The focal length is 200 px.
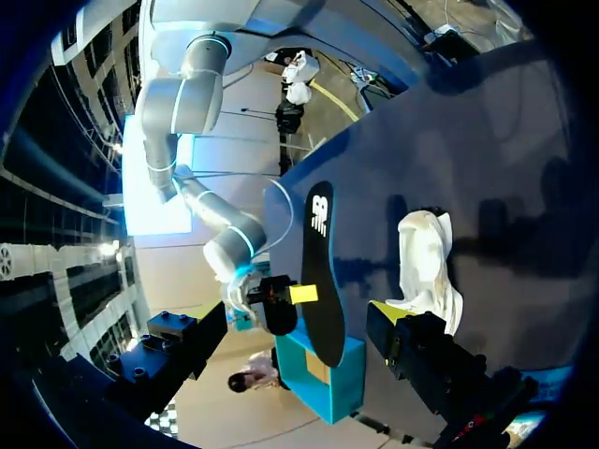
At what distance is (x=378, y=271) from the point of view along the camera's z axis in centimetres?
46.9

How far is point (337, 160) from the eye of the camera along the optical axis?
58.5 centimetres

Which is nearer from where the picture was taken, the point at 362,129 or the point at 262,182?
the point at 362,129

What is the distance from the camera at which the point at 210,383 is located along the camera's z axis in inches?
68.33

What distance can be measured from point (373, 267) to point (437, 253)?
0.23 m

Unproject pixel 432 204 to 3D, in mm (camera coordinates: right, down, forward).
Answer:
(277, -51, 337)

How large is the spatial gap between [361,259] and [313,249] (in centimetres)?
30.4

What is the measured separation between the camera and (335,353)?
21.8cm

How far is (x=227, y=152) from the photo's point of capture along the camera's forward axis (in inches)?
81.99

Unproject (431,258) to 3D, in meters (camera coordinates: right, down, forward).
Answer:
(0.221, 0.048, 0.270)

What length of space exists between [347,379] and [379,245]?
15.92 inches

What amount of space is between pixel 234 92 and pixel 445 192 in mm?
2634

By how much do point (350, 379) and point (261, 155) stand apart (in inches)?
93.40

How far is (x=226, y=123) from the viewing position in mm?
2037

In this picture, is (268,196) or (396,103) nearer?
(396,103)

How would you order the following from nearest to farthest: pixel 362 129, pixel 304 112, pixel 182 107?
pixel 182 107, pixel 362 129, pixel 304 112

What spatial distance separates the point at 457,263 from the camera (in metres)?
0.29

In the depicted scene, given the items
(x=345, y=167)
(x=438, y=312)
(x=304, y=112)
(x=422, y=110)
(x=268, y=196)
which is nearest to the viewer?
(x=438, y=312)

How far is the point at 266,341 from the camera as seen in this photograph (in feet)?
8.27

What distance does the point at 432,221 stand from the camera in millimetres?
277

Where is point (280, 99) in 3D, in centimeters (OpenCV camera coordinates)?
(-24.3, -179.9, 231.8)

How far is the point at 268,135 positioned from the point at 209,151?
0.78 meters

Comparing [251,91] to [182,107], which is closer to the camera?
[182,107]
